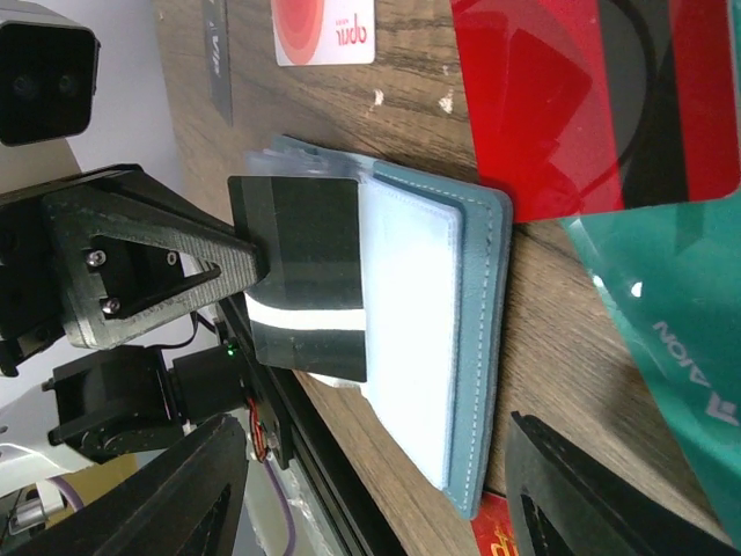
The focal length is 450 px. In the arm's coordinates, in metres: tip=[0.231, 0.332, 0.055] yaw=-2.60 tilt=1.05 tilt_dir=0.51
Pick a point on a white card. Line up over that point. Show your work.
White card: pixel (315, 31)
Where the gripper would land: (524, 379)
Gap right in the image ≈ -0.110 m
Gap up in the image ≈ 0.087 m
Image right, in the arm's axes = (cos(yaw), sin(yaw)) = (cos(-2.60), sin(-2.60)) = (-0.857, -0.516)
Image up, in the arm's axes = (-sin(yaw), cos(yaw)) = (0.516, -0.857)
Move = gap right × image right + gap up × image up = -0.110 × (-0.857, -0.516) + 0.087 × (0.516, -0.857) = (0.139, -0.018) m
Goal = tip + move = (0.231, 0.332) + (0.139, -0.018) = (0.370, 0.314) m
Length of the move = √(0.139² + (-0.018)²) = 0.140 m
Lined up already (within 0.02 m)? 0.140 ≥ 0.02, so no
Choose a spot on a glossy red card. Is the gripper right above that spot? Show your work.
Glossy red card: pixel (600, 99)
Where the gripper would land: (524, 379)
Gap right in the image ≈ 0.010 m
Gap up in the image ≈ 0.067 m
Image right, in the arm's axes = (cos(yaw), sin(yaw)) = (cos(-2.60), sin(-2.60)) = (-0.857, -0.516)
Image up, in the arm's axes = (-sin(yaw), cos(yaw)) = (0.516, -0.857)
Move = gap right × image right + gap up × image up = 0.010 × (-0.857, -0.516) + 0.067 × (0.516, -0.857) = (0.026, -0.063) m
Goal = tip + move = (0.231, 0.332) + (0.026, -0.063) = (0.257, 0.269) m
Length of the move = √(0.026² + (-0.063)²) = 0.068 m
Lined up (within 0.02 m)? 0.068 ≥ 0.02, so no
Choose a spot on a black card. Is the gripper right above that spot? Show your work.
Black card: pixel (217, 83)
Where the gripper would land: (524, 379)
Gap right in the image ≈ -0.278 m
Gap up in the image ≈ 0.069 m
Image right, in the arm's axes = (cos(yaw), sin(yaw)) = (cos(-2.60), sin(-2.60)) = (-0.857, -0.516)
Image up, in the arm's axes = (-sin(yaw), cos(yaw)) = (0.516, -0.857)
Move = gap right × image right + gap up × image up = -0.278 × (-0.857, -0.516) + 0.069 × (0.516, -0.857) = (0.274, 0.084) m
Goal = tip + move = (0.231, 0.332) + (0.274, 0.084) = (0.505, 0.416) m
Length of the move = √(0.274² + 0.084²) = 0.287 m
Lined up (within 0.02 m)? 0.287 ≥ 0.02, so no
